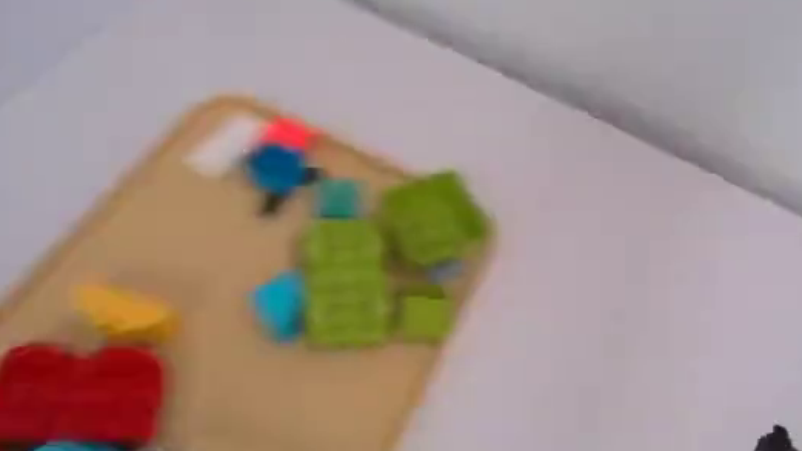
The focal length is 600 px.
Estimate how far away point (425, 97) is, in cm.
54.7
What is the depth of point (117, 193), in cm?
43.6
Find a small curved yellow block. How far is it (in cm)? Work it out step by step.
Position in the image: (125, 314)
Edges: (115, 340), (129, 291)
Span in pixels = sqrt((129 - 115)**2 + (340 - 291)**2) = 51 px
Actual span ~ 3.1 cm
Depth = focal length * actual span / span in pixels = 600 * 3.1 / 51 = 36.5 cm
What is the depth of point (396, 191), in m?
0.432
